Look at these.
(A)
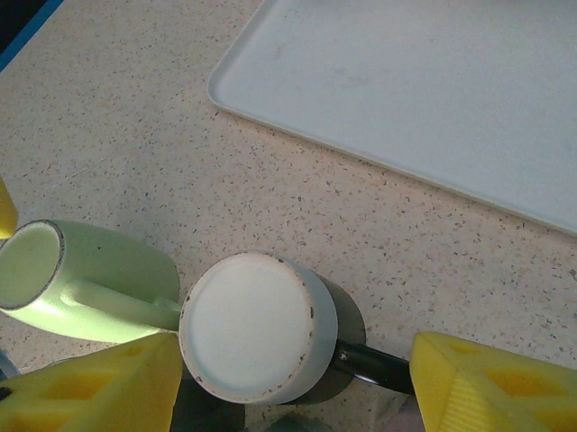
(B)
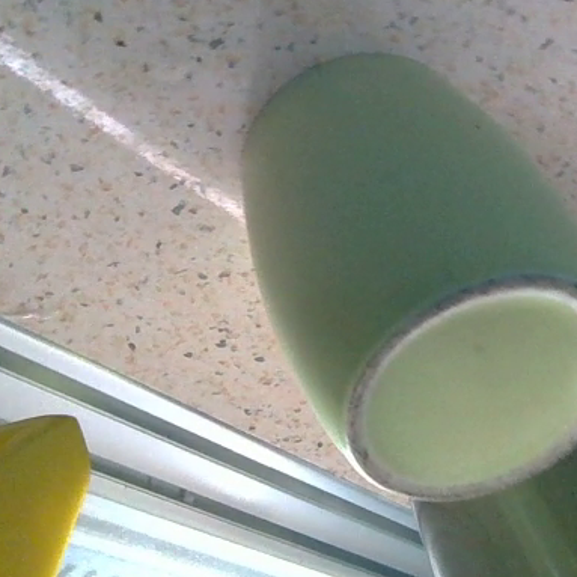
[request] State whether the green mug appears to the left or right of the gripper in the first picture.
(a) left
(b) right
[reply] a
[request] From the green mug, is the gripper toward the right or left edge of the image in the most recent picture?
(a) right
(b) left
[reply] b
